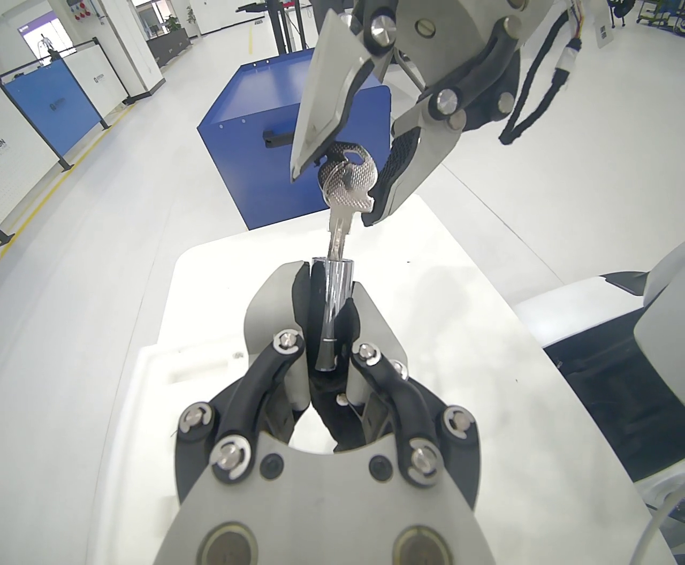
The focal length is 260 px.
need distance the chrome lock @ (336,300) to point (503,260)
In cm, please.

Approx. 138.7 cm

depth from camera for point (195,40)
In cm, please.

Approx. 558.6 cm

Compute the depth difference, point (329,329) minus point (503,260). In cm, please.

Approx. -109.7 cm

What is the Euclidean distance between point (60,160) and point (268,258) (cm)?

Approx. 440.1 cm

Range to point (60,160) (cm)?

Approx. 300.0 cm

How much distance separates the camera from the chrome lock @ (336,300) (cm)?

Approx. 10.8 cm

